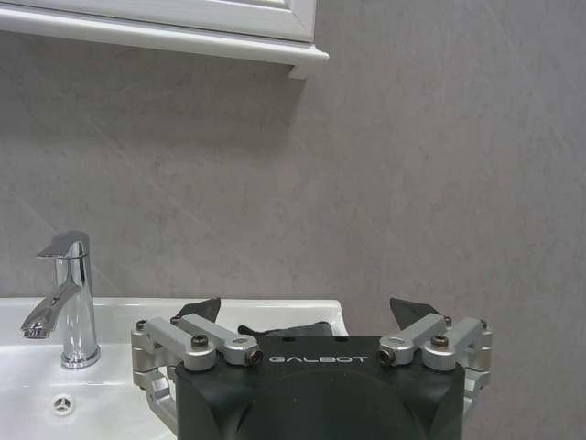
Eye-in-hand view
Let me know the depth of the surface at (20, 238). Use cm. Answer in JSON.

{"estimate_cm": 53.7}

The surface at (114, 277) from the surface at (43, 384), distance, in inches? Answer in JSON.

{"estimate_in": 6.7}

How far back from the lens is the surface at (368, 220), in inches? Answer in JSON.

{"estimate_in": 24.7}

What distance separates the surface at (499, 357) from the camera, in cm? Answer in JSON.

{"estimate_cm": 74.2}

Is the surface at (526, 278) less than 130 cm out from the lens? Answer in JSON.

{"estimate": true}

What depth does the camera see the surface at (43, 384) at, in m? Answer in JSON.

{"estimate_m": 0.473}

